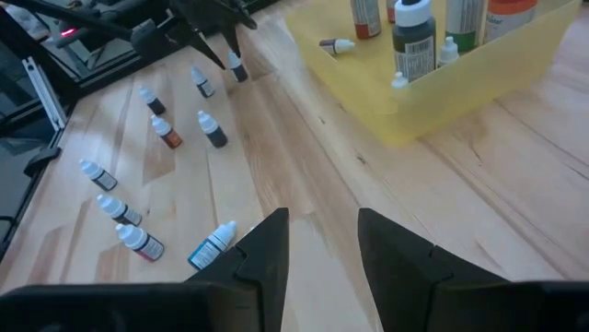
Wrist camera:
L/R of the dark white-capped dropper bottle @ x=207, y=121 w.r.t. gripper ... left
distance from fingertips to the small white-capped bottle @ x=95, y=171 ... 35.5 centimetres
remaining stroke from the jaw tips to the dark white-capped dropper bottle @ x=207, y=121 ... 23.7 centimetres
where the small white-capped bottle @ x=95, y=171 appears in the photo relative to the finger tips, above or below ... above
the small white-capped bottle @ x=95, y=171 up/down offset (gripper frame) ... down by 7.5 centimetres
